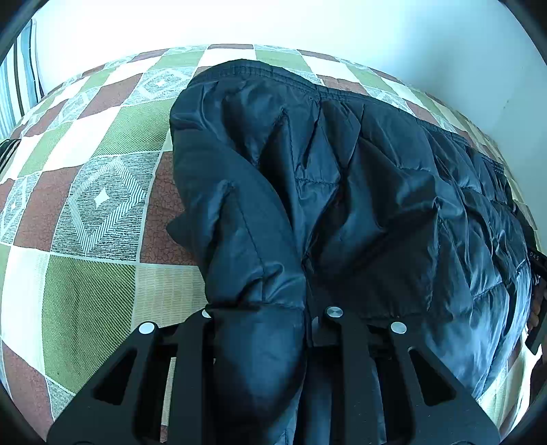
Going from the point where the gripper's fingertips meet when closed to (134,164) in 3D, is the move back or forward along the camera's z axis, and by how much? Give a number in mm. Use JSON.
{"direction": "forward", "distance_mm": 22}

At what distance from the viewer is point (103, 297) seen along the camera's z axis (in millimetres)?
97

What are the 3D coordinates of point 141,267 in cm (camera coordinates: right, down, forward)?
(-8.6, 2.9, 11.3)

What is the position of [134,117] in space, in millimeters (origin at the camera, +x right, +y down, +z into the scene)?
(-166, -123, 186)

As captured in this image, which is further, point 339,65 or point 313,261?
point 339,65

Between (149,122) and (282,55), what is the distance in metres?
0.311

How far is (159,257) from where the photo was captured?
11.9 cm

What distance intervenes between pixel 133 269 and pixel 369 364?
5.34 inches

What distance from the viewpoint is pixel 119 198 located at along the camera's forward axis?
134mm

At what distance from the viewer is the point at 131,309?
0.099 m

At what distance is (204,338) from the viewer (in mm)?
63

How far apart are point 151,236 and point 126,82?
327mm

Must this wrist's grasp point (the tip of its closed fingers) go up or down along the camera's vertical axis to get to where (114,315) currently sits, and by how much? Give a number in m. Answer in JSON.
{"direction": "down", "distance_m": 0.024}

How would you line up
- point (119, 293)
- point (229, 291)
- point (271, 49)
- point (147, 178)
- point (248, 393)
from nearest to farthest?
point (248, 393) < point (229, 291) < point (119, 293) < point (147, 178) < point (271, 49)

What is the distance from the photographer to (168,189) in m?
0.145

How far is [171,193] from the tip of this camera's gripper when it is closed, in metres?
0.096

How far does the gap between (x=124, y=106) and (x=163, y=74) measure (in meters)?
0.101

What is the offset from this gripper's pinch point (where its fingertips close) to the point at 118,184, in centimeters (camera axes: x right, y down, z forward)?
(-13.2, -6.6, 1.0)

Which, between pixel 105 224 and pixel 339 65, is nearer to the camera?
pixel 105 224

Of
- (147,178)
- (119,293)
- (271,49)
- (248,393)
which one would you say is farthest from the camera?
(271,49)

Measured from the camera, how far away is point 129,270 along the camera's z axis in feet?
0.363

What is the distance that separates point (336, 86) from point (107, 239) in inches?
14.13

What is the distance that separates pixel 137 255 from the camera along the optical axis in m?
0.117

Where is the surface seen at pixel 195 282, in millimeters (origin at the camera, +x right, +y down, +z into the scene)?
(-48, 36, 116)

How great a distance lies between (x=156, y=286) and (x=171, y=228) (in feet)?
0.128

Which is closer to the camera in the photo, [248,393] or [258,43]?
[248,393]

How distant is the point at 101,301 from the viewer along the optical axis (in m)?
0.096
